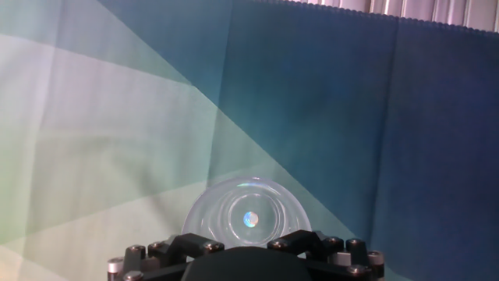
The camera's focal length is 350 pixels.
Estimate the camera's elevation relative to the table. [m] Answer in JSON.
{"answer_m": 0.428}
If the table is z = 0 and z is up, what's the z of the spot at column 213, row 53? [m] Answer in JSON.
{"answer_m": 0.000}
